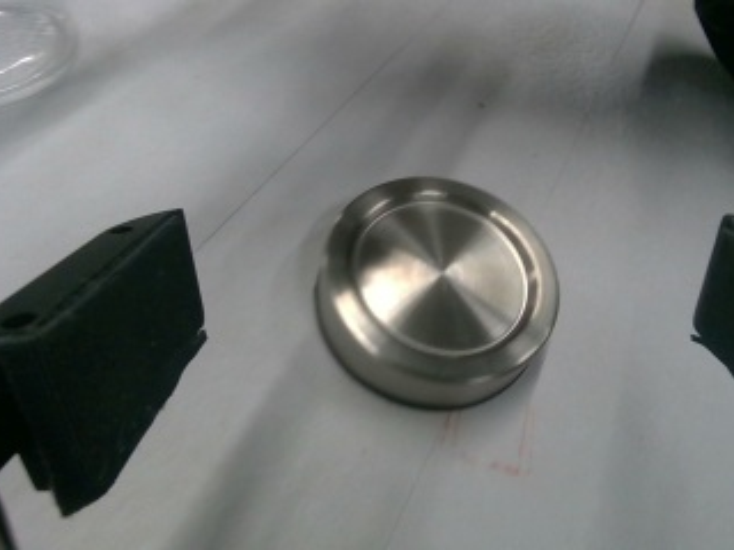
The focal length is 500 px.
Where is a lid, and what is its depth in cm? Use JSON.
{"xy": [439, 289], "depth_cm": 14.6}
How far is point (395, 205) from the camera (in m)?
0.158
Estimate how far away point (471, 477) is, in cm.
13.6
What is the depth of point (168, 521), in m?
0.116
